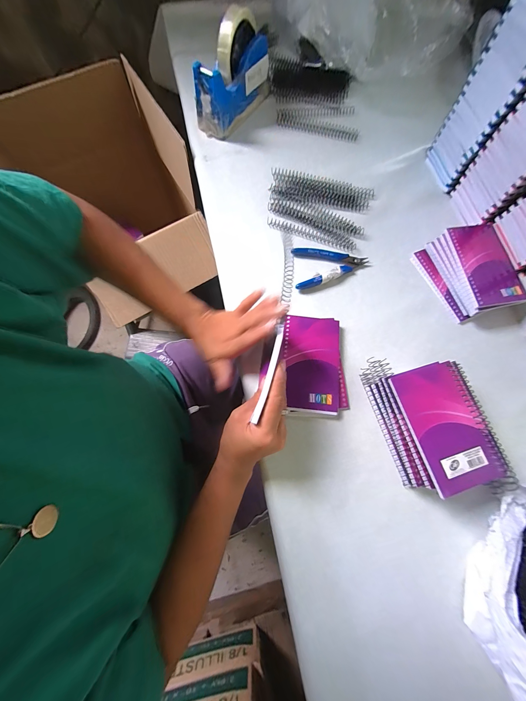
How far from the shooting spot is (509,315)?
0.38m

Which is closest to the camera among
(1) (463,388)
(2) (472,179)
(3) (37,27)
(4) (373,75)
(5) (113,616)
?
(5) (113,616)

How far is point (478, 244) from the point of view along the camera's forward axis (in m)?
0.37

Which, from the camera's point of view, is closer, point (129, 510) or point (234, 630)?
point (129, 510)

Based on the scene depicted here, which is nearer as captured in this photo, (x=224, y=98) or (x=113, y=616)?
(x=113, y=616)

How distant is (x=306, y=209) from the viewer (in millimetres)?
422

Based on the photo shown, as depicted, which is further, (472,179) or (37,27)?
(37,27)

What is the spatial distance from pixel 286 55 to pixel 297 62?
31 millimetres

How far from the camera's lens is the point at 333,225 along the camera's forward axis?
0.42 m

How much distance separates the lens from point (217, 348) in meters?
0.33

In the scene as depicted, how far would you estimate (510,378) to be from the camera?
1.177 ft

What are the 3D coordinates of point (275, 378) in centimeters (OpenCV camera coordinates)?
(1.3, 2.9, 26.1)

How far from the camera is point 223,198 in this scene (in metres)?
0.43

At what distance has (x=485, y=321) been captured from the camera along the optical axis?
0.38 metres

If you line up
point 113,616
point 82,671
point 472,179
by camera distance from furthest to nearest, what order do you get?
point 472,179 → point 113,616 → point 82,671

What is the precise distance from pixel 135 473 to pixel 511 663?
0.38 metres

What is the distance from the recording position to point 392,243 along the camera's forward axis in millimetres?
414

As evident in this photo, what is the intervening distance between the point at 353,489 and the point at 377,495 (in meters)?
0.03

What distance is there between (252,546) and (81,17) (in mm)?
1719

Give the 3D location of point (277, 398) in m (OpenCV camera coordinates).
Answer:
(0.015, 0.049, 0.253)

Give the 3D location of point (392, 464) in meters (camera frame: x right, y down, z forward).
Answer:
(0.167, 0.147, 0.320)

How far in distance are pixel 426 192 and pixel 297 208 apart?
24.0 centimetres

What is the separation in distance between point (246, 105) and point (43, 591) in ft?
2.25
